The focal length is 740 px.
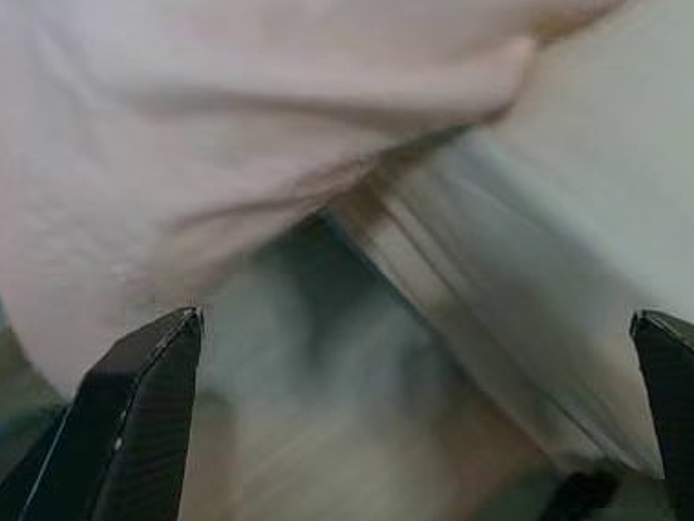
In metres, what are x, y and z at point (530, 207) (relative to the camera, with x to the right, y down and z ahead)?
(0.056, -0.016, 0.224)

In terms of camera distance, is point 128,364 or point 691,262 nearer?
point 128,364

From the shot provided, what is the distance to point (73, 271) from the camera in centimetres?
18.0

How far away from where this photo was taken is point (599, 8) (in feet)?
0.692

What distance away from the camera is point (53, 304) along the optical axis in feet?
0.608

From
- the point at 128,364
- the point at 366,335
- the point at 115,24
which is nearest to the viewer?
the point at 128,364

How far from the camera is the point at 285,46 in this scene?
0.175 meters

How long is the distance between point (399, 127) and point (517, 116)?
5.7 cm

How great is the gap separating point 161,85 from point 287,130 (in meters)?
0.032

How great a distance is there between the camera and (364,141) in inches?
7.60

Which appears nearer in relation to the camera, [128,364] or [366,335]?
[128,364]

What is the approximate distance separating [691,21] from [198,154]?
165 mm

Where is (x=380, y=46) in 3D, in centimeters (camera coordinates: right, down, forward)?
(0.9, -5.3, 18.3)

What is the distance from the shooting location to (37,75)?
171mm

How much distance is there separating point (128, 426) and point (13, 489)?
0.012m

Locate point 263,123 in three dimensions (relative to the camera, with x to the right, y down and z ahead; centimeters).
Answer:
(-2.0, -3.3, 17.9)

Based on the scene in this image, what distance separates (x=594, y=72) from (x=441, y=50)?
0.232ft

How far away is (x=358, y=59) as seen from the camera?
18.2 cm

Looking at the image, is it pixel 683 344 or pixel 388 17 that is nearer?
pixel 683 344

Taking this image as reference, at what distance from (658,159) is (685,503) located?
0.145 m

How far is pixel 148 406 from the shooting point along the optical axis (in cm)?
8.7

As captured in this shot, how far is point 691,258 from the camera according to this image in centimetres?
19.7

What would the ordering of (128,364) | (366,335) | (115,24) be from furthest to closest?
1. (366,335)
2. (115,24)
3. (128,364)
